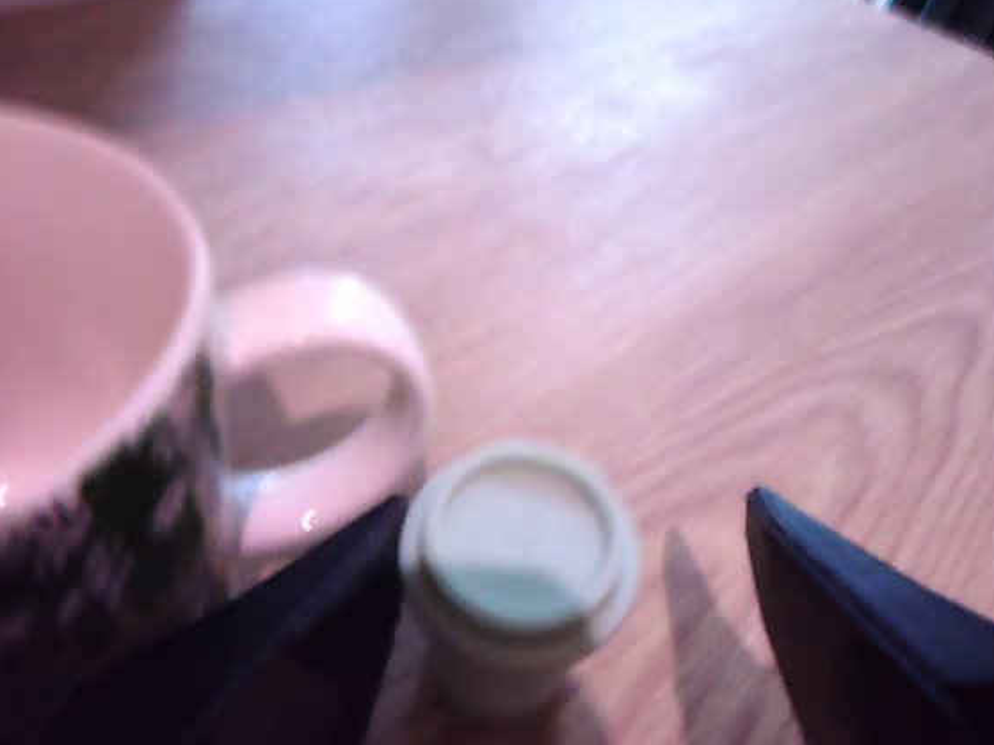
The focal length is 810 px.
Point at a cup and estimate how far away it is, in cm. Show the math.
Position in the image: (520, 546)
Opposite edges: (415, 615), (634, 531)
Size in pixels = √((634 − 415)² + (615 − 531)²) = 235 px
Physical size ≈ 3.4 cm
Depth = focal length × physical size / size in pixels = 810 × 3.4 / 235 = 11.7 cm
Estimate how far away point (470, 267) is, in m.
0.233
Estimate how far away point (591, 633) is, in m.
0.113
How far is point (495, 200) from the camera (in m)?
0.260
